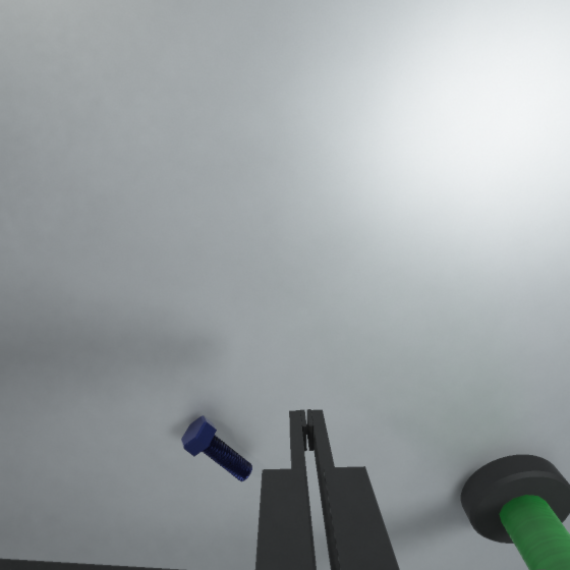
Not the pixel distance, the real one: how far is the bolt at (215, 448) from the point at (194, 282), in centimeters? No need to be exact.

Roughly 13cm

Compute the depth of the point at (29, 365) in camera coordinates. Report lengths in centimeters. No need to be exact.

Roughly 28cm

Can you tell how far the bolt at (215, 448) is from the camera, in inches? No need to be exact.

Roughly 11in

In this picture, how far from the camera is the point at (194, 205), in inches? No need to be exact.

Roughly 9in

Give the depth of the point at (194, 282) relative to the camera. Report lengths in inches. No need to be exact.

Roughly 10in

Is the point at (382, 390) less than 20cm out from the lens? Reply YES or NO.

NO

